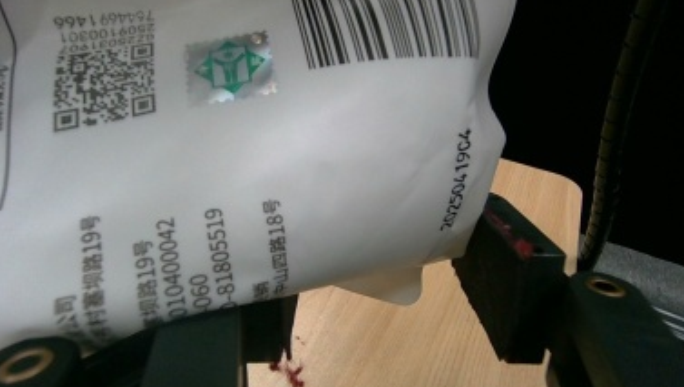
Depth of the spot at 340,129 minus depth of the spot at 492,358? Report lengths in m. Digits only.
-0.146
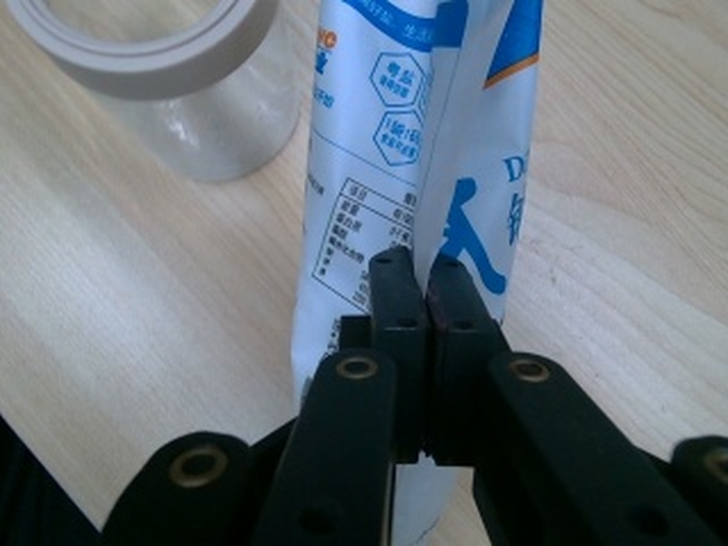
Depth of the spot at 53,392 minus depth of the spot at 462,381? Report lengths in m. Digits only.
0.132
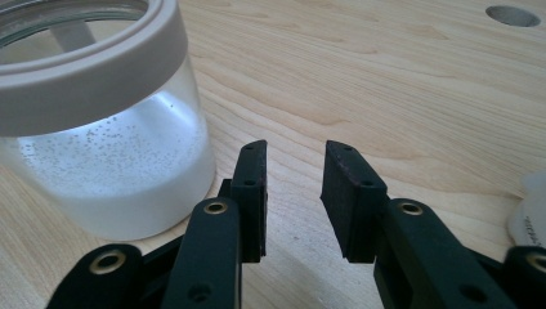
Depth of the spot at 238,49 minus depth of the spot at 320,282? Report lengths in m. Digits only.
0.123
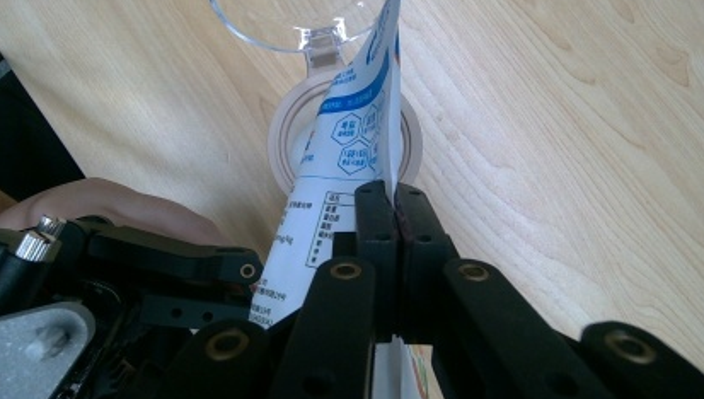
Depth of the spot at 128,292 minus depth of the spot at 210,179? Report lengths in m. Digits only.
-0.157
